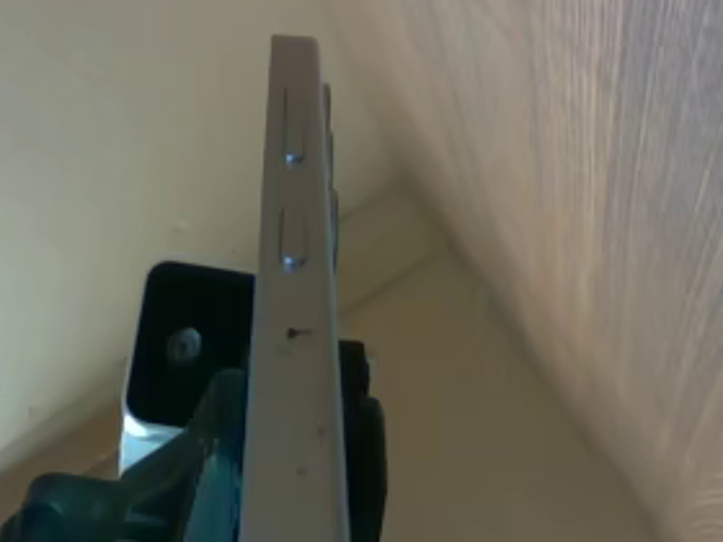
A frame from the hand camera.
- which of the spot at pixel 538,200 and the spot at pixel 29,42 does the camera see from farther away
- The spot at pixel 29,42 is the more distant one.
- Are the camera and the spot at pixel 96,269 less than 2 m apart? Write 1 for yes and 0 for no.
- 1
- which of the spot at pixel 383,339 and the spot at pixel 68,161 does the camera see from farther away
- I'd go with the spot at pixel 383,339.
- depth from camera for the spot at pixel 422,380
Measure in m.
- Approximately 0.998 m.
- How far does the spot at pixel 383,40 lie from the point of view of this shot in m?
- Depth: 0.649 m.
- Please estimate how far the spot at pixel 68,161 lies from the spot at pixel 96,269. Measure in m.
- Looks like 0.171 m.
